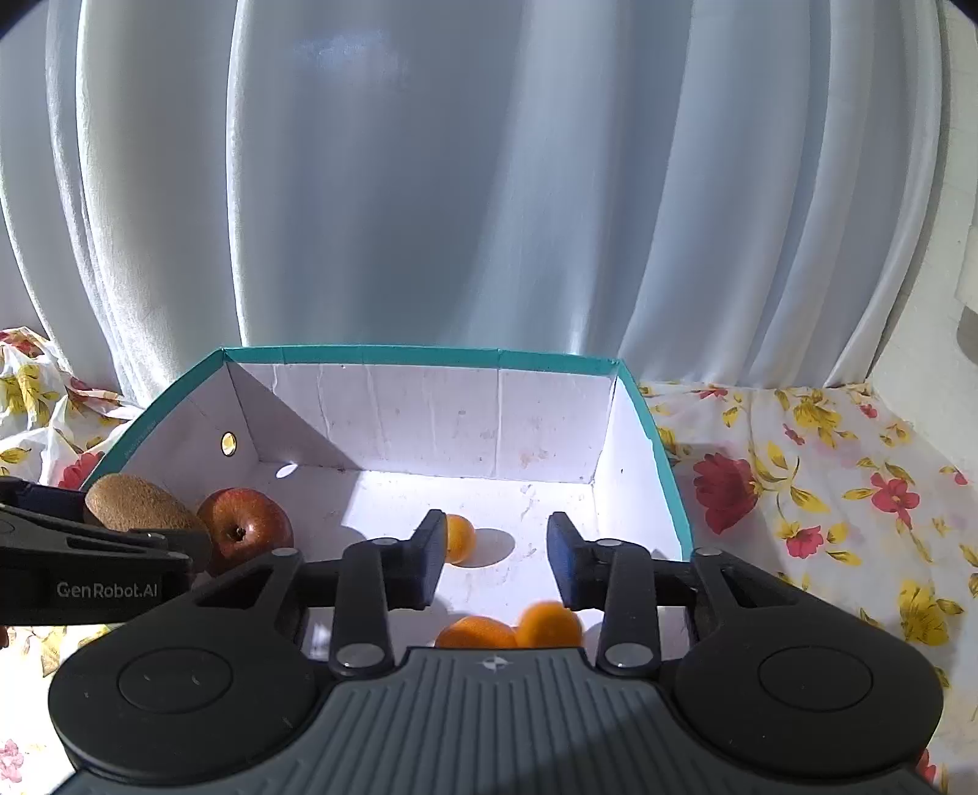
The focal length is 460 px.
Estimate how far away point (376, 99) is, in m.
0.264
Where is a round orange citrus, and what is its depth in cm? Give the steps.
Pixel: (459, 528)
Opposite edges: (460, 562), (461, 516)
Apparent size = sqrt((461 - 460)^2 + (562 - 516)^2) = 46 px
Physical size: about 2.8 cm
Depth = focal length * physical size / apparent size = 460 * 2.8 / 46 = 28.0 cm
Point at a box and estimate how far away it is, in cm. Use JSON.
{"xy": [358, 437], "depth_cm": 32.7}
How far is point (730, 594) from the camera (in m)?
0.069
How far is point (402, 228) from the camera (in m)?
0.332
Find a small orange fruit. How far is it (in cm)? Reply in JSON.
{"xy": [474, 630], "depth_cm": 20.0}
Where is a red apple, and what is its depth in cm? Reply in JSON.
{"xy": [246, 523], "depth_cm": 23.0}
